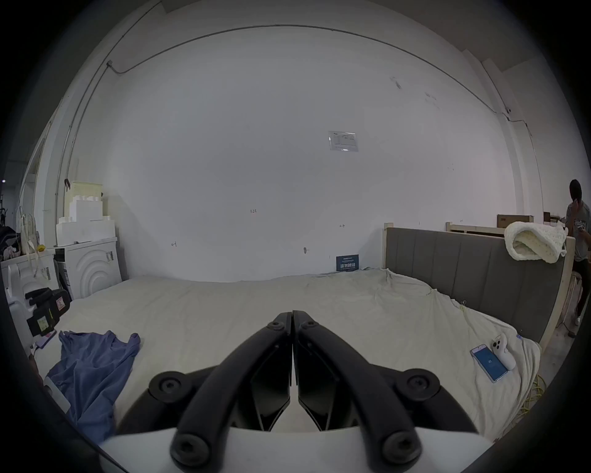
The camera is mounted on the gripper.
If I drew a straight line from the point at column 370, row 140 to the point at column 337, row 216, how long would it be in cm? Leave out the unit.
Answer:
68.5
Please determine how far apart the point at column 263, row 293 and the point at column 428, row 359 are. Report lengths in cm. Leave out the unit.
Answer:
80.6
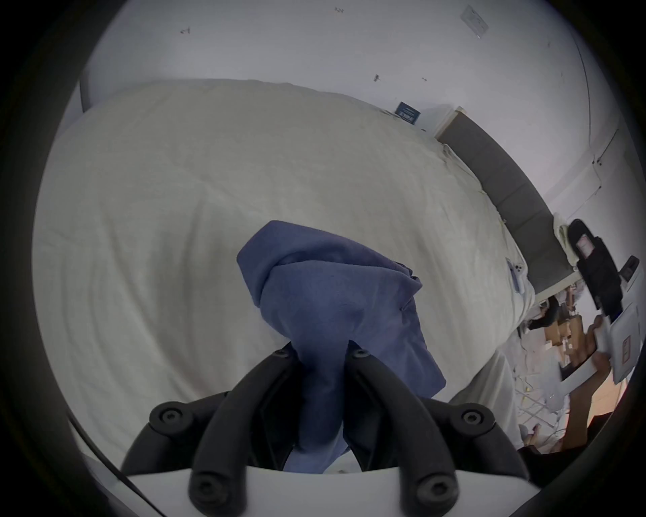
If I drew a straight line from the point at column 229, row 381 to the point at column 473, row 276, how long would it be in cm? Leave out the unit.
Answer:
53.3
Please determine how far apart the point at column 331, row 148 and the point at column 469, row 209 are. Report lengths in cm. Leave out the unit.
Answer:
56.3
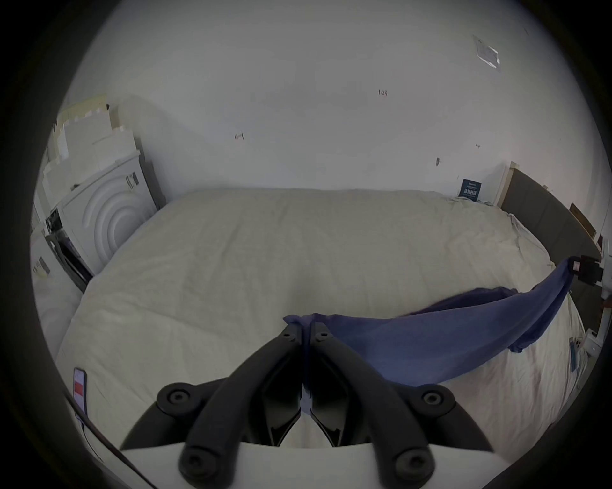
If I drew a straight line from the point at column 378, row 171 to the point at column 249, row 98, how long would it be in cm? Leave out the unit.
Answer:
68.8
Please determine how far apart the point at column 195, row 194 and the point at column 267, row 339 are. Report lengths in cm. Leave out the unit.
Answer:
85.4
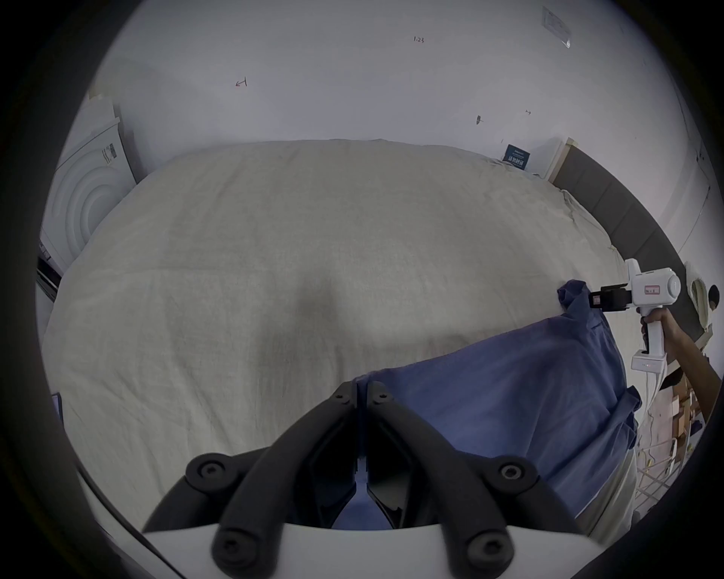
If I drew a straight line from the point at column 463, row 315 to the point at column 333, row 331, how long would it be in cm? Leave out the unit.
Answer:
16.4
Please determine how far apart the point at column 414, row 123 and the point at column 319, row 395 are. Report lengths in cm. Leave out the unit.
Answer:
97.4
